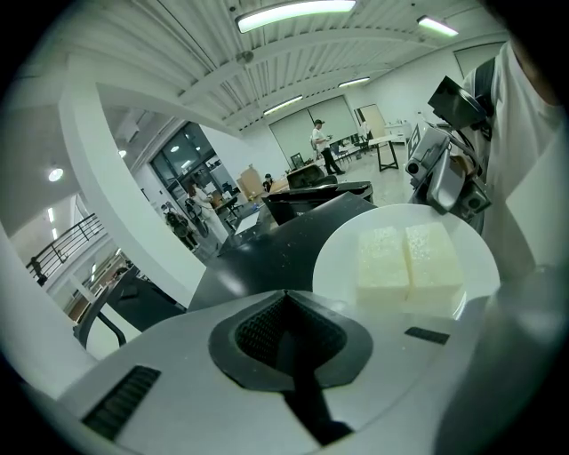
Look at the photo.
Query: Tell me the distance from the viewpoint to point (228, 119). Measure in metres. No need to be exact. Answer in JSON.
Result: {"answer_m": 4.56}
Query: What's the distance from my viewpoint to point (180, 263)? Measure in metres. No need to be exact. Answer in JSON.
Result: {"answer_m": 0.93}
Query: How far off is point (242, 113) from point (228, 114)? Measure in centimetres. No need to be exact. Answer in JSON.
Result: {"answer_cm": 58}
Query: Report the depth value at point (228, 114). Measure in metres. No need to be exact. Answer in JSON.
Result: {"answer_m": 4.30}
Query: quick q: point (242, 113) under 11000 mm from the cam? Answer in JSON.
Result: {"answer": true}
